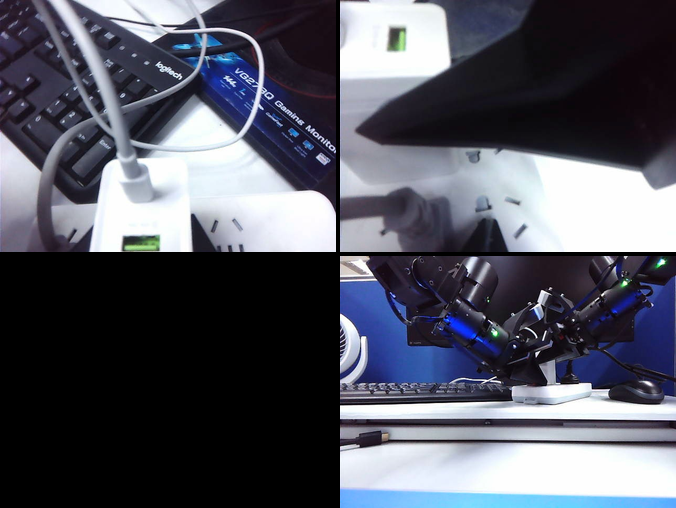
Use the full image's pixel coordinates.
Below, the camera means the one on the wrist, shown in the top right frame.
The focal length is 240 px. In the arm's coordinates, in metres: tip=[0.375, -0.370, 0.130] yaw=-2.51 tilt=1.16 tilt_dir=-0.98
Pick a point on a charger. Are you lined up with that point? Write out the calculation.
Charger: at (392, 63)
Spot straight below the gripper: (489, 221)
Gap right in the image ≈ -0.026 m
Gap up in the image ≈ 0.017 m
Image right, in the arm's axes = (cos(yaw), sin(yaw)) = (cos(-2.51), sin(-2.51)) = (-0.807, -0.590)
Image up, in the arm's axes = (-sin(yaw), cos(yaw)) = (0.590, -0.807)
Move = gap right · image right + gap up · image up = -0.026 · (-0.807, -0.590) + 0.017 · (0.590, -0.807) = (0.031, 0.002) m
New position = tip + move = (0.375, -0.370) + (0.031, 0.002) = (0.406, -0.368) m
Distance to move = √(0.031² + 0.002²) = 0.031 m
Lined up (within 0.02 m)? 0.031 ≥ 0.02, so no
